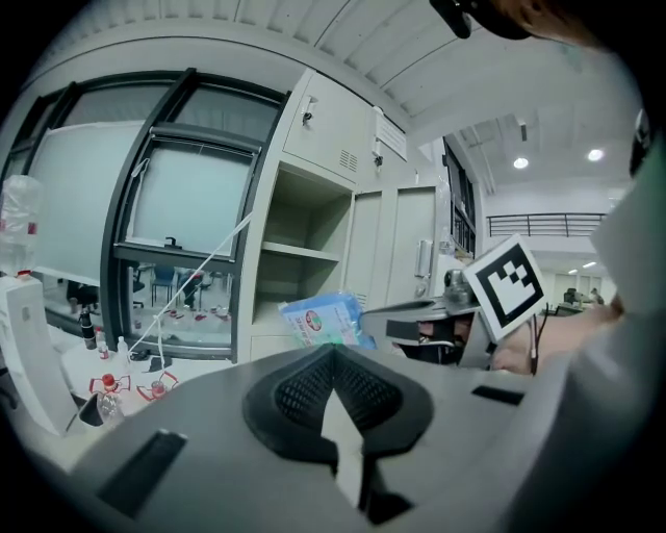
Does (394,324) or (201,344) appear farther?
(201,344)

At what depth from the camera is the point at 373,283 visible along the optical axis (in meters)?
0.421

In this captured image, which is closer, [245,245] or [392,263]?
[392,263]

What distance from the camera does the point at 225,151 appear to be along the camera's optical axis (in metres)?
0.845

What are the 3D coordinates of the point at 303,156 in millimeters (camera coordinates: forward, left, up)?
(385, 82, 307)

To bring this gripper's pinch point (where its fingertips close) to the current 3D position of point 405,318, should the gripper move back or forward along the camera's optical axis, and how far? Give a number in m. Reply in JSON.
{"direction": "forward", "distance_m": 0.034}

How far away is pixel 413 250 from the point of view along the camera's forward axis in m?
0.376

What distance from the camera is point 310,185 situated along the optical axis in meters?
0.475

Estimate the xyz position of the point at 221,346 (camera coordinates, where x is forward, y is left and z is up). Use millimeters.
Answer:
(981, 857, -615)

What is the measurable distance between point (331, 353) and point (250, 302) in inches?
12.31

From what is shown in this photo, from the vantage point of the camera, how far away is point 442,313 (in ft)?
0.393

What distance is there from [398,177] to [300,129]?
1.455 feet

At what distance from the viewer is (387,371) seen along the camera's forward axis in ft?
0.215

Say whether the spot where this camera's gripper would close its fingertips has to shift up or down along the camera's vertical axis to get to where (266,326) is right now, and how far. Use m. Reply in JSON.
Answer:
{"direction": "down", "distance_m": 0.099}

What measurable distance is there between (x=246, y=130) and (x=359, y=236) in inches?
49.45

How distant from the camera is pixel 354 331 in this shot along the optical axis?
194 mm

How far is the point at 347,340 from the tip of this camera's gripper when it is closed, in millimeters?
105

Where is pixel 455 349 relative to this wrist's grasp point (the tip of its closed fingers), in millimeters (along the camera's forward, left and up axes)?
(12, -113, -29)

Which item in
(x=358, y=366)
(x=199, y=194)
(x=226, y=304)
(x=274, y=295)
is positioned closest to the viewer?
(x=358, y=366)

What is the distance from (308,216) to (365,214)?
453 mm

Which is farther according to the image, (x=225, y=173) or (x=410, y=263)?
(x=225, y=173)

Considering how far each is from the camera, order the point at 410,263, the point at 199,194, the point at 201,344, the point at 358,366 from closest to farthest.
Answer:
the point at 358,366 → the point at 410,263 → the point at 199,194 → the point at 201,344

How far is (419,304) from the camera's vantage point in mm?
183

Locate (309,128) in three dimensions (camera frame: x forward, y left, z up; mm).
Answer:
(385, 70, 419)

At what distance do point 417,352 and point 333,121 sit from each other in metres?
0.663

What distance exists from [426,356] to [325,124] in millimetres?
639

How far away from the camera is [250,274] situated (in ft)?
1.111
